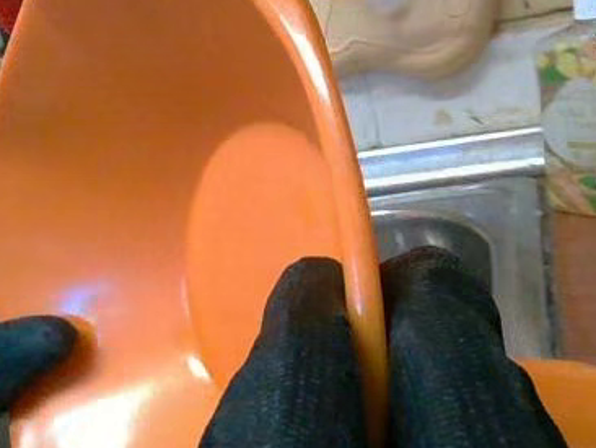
distance from camera to pixel (52,287)? Answer in a sentence. -> From where the picture was taken, pixel (52,287) is about 243 mm away.
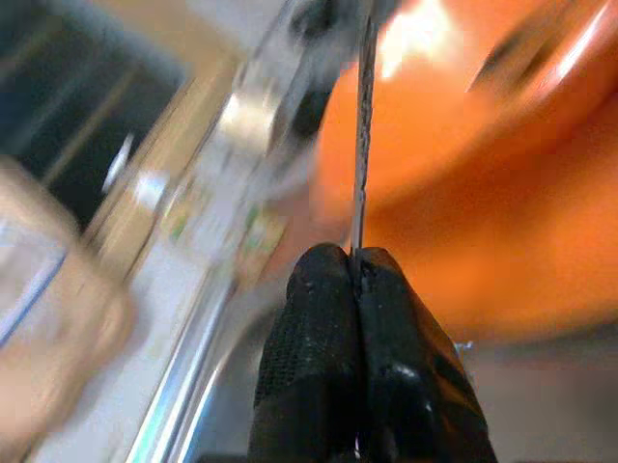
distance from camera to pixel (117,236)? Answer in a sentence. -> From where the picture was taken, pixel (117,236) is about 480 mm away.
